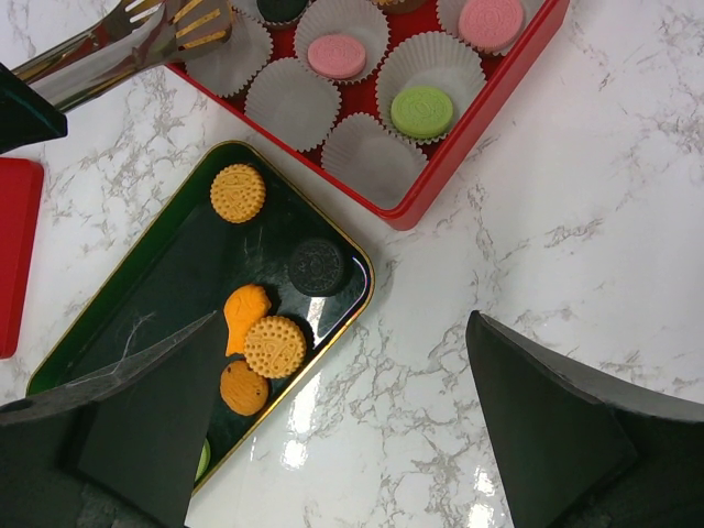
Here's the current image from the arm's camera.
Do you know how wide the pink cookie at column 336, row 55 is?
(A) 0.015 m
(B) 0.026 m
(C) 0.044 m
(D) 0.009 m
(C)
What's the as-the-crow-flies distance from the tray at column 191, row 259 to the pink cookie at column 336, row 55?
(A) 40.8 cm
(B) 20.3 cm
(B)
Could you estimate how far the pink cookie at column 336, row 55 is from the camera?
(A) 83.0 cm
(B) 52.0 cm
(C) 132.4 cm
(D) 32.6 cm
(D)
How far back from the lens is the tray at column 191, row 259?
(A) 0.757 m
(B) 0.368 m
(B)
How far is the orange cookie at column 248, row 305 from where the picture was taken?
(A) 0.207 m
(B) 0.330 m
(B)
